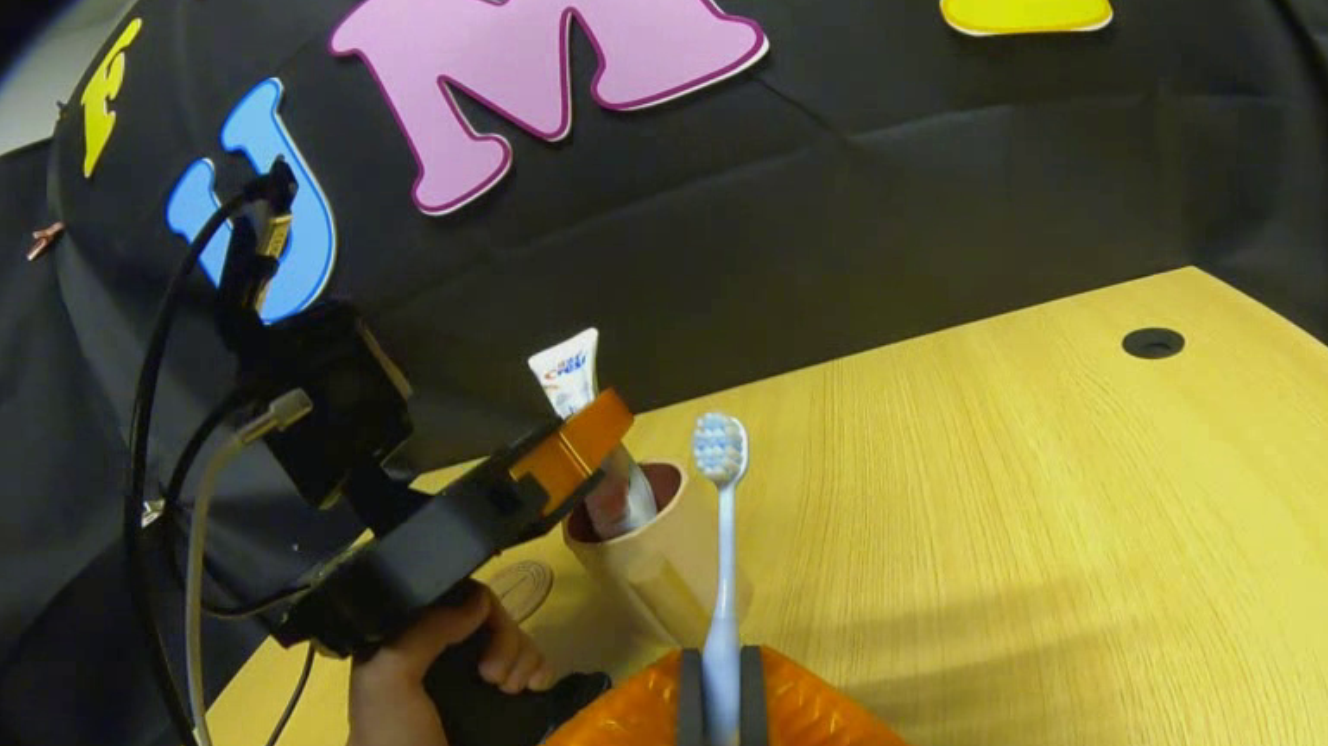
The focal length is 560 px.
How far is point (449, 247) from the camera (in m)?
0.49
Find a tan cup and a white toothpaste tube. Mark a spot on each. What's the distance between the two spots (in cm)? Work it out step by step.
Tan cup: at (653, 568), depth ~ 22.2 cm
White toothpaste tube: at (622, 505), depth ~ 25.0 cm
Difference in the image plane ~ 3.1 cm
Depth difference = 25.0 - 22.2 = 2.8 cm
Distance = sqrt(difference in the image plane**2 + depth difference**2) = sqrt(3.1**2 + 2.8**2) = 4.2 cm
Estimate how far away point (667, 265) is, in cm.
49.3
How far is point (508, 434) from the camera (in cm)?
69.4
